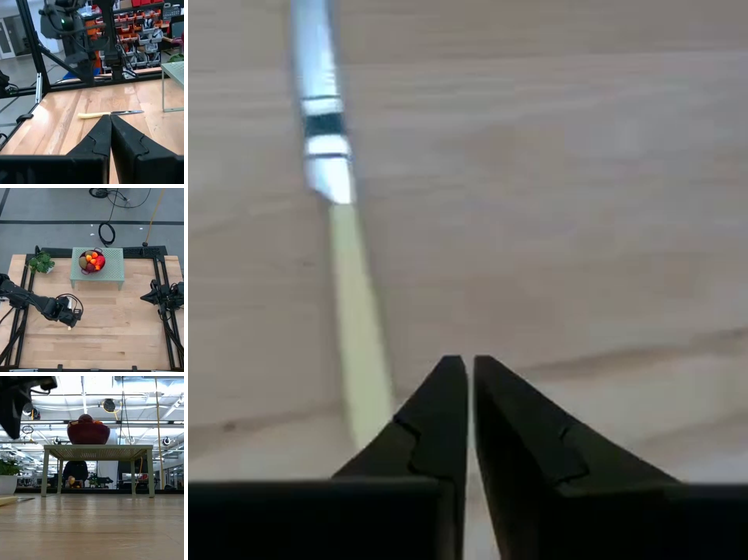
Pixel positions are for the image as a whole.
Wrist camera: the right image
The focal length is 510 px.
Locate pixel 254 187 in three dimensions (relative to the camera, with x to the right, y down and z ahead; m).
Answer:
(-0.086, -0.037, 0.196)

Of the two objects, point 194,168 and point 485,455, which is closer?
point 485,455

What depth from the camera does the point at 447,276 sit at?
22.7 centimetres

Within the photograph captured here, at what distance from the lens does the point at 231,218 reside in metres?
0.20

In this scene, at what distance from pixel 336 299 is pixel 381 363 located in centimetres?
3.5

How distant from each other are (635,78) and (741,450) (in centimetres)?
20.9

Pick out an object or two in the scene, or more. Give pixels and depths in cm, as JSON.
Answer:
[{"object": "yellow-handled knife", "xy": [358, 326], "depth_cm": 21.7}]

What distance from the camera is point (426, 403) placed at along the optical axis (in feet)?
0.27

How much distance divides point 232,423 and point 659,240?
0.22m

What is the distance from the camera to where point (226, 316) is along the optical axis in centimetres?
19.9

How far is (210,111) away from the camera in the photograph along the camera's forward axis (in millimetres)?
187

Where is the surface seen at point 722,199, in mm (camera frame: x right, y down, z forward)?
(127, -40, 265)

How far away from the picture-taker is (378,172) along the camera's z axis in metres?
0.21

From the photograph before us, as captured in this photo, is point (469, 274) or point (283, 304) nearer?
point (283, 304)

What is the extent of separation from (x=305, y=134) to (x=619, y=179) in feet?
0.48

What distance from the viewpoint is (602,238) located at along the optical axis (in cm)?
24.8

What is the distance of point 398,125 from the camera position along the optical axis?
0.21 meters

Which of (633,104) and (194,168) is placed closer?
(194,168)
